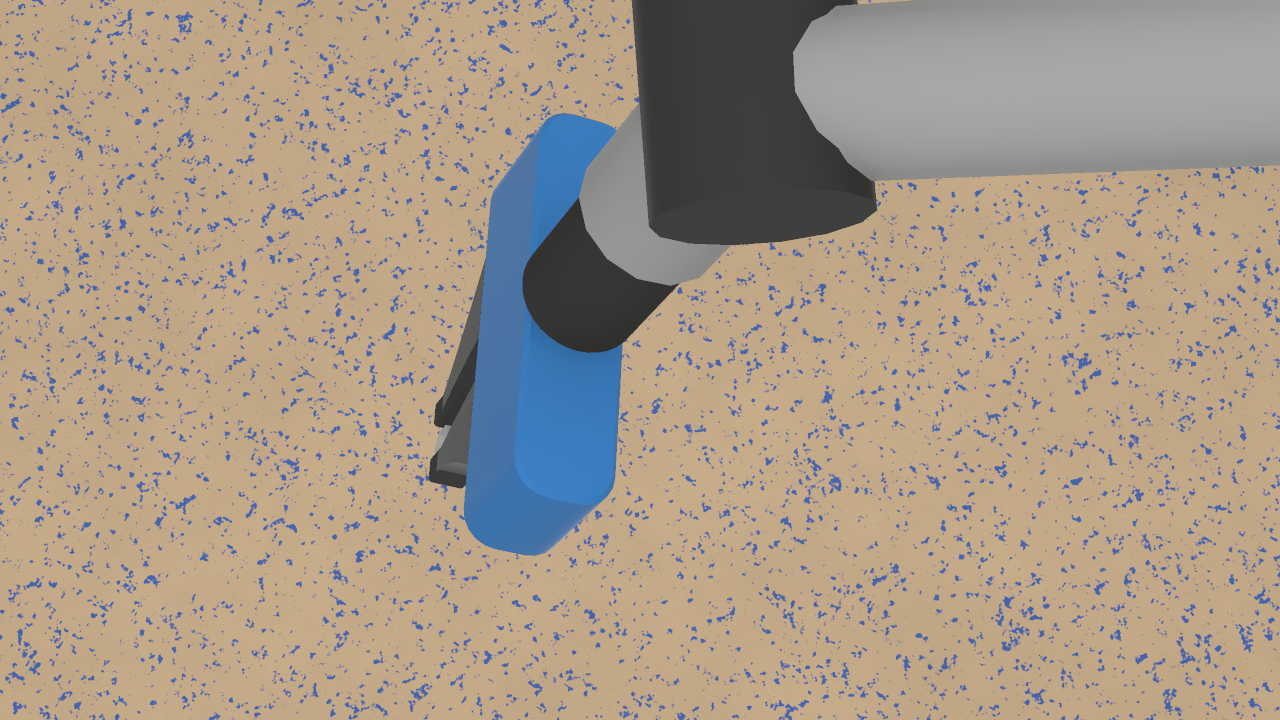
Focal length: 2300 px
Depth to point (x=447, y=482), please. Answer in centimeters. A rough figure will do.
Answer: Approx. 86cm.
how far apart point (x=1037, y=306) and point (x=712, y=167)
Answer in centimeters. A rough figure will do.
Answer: Approx. 41cm.
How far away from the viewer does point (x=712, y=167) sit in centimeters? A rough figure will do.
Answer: Approx. 62cm.
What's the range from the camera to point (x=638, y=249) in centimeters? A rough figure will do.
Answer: Approx. 69cm.
